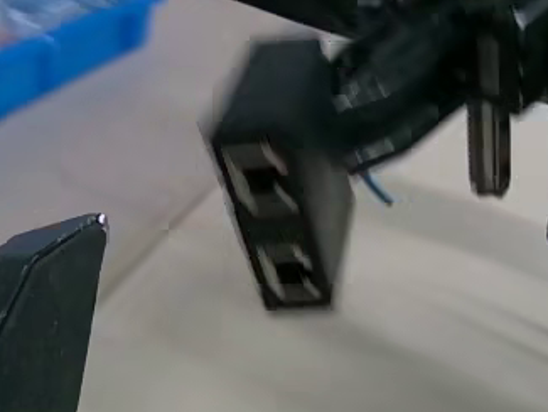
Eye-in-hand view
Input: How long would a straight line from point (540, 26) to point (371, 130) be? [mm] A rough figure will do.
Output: 61 millimetres
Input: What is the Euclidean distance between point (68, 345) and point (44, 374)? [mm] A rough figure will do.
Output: 8 millimetres
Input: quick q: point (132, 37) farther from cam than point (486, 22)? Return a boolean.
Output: true
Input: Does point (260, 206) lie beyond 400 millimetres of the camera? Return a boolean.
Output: false
